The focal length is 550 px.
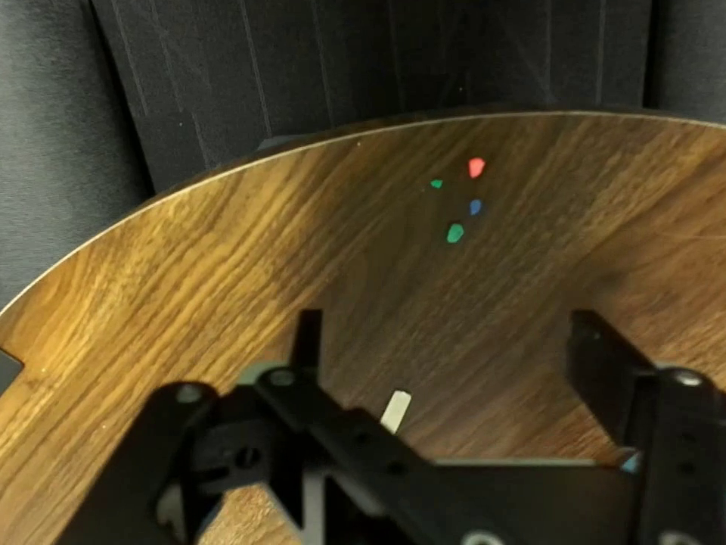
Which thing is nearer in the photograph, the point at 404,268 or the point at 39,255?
the point at 404,268

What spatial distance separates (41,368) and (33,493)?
9.3 cm

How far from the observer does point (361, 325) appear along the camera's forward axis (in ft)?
0.87

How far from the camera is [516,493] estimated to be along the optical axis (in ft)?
0.29

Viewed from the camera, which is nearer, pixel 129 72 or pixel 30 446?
pixel 30 446

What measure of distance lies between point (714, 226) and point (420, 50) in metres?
1.02

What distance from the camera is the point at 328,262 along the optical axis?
9.85 inches

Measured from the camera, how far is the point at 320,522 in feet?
0.33

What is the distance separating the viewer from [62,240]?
938 millimetres

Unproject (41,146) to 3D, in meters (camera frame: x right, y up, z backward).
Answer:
(-0.530, 0.208, -0.897)

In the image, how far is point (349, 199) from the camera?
0.778 feet

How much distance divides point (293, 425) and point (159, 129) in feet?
4.26

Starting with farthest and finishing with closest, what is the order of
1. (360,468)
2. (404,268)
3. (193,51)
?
1. (193,51)
2. (404,268)
3. (360,468)

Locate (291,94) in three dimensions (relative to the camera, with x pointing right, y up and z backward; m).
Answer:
(-0.158, 0.392, -1.215)

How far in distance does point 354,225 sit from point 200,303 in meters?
0.08

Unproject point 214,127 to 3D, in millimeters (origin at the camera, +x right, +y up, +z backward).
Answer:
(-339, 331, -1254)

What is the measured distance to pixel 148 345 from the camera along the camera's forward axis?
0.886ft

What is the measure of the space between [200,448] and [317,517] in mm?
27

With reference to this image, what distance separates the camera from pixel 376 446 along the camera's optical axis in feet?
0.29

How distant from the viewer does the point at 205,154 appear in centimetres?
128.5

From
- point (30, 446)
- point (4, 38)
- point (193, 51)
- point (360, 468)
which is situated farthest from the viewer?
point (193, 51)

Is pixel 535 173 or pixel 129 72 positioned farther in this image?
pixel 129 72

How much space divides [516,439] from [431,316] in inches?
3.51
